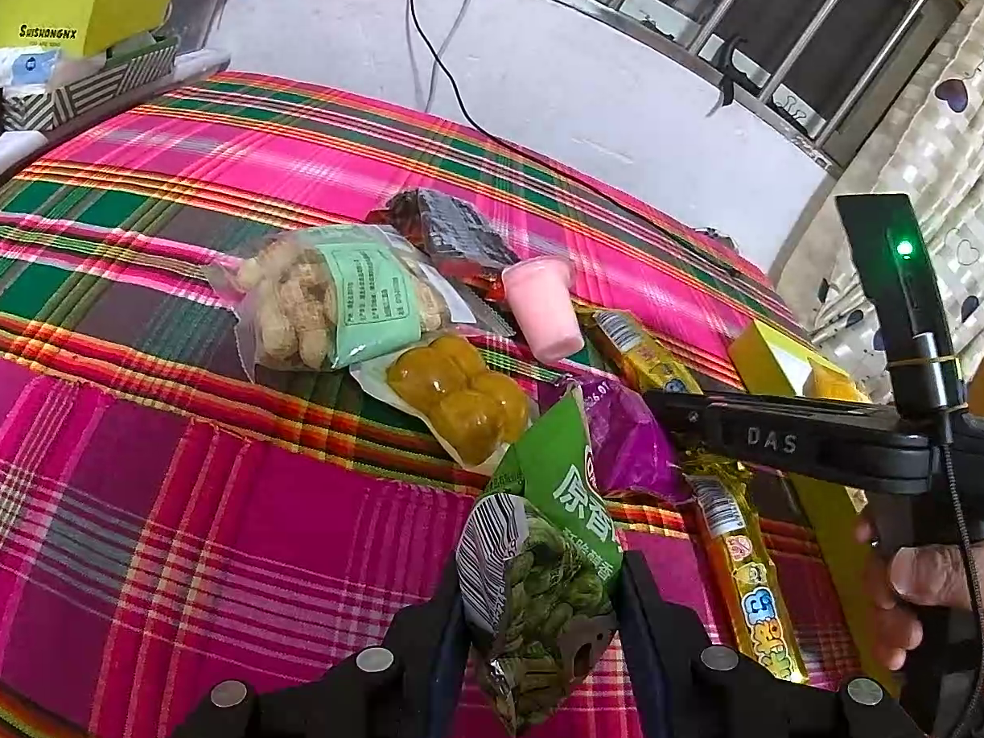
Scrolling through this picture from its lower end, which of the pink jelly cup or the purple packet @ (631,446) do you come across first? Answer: the purple packet
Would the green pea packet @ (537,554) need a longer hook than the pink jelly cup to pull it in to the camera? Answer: no
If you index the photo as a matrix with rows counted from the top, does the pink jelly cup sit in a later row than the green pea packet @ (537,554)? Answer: no
